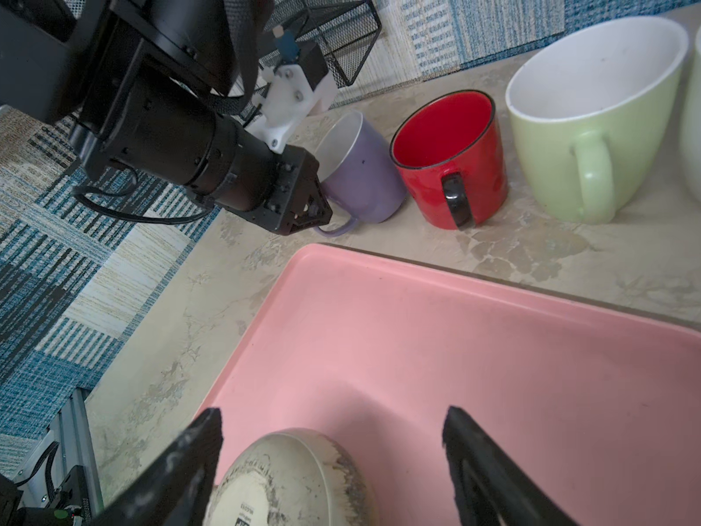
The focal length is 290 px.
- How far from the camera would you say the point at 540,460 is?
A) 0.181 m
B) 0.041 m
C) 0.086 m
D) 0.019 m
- A)
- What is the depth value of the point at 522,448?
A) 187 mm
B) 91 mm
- A)
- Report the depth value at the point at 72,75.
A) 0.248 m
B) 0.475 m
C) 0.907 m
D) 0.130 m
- D)
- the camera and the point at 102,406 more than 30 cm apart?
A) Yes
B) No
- A)
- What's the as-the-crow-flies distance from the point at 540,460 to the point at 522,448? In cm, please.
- 1.0 cm
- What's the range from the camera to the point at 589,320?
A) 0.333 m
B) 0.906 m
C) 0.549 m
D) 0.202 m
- D)
